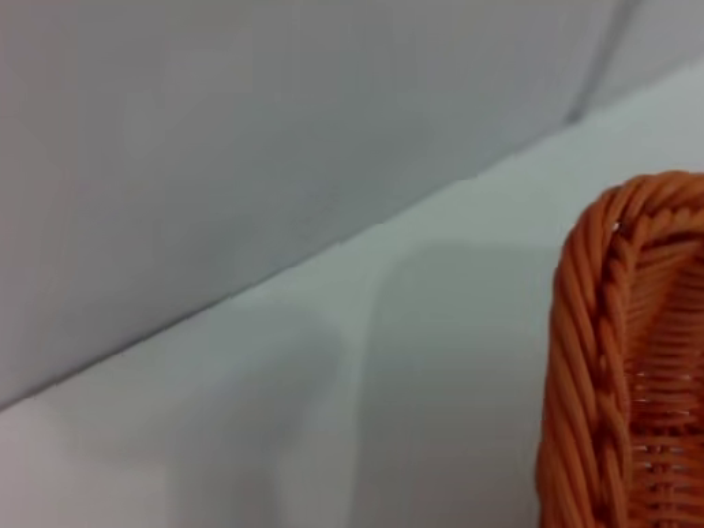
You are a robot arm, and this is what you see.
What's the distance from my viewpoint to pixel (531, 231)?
336 mm.
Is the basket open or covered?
The basket looks open, with its woven inside showing.
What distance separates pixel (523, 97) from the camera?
313 mm.
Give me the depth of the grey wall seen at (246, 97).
218 mm.
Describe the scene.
Part of an orange-brown woven basket is visible at the right edge, on a plain white surface. Behind it is a pale grey wall with a dark seam near the top right. Soft shadows fall across the otherwise bare surface.
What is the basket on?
The basket is on a smooth white surface that looks like a tabletop.
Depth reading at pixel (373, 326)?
314 mm.
